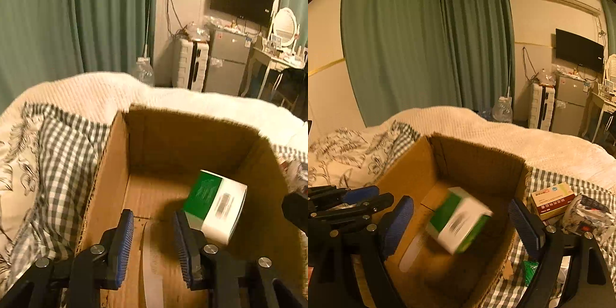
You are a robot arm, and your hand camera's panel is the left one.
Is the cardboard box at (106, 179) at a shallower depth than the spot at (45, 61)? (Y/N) Y
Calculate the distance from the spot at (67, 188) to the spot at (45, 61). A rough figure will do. 149cm
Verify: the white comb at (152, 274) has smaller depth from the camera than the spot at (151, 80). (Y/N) Y
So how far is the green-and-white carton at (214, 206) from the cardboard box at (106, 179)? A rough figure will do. 13cm
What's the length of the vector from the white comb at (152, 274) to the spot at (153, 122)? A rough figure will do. 23cm
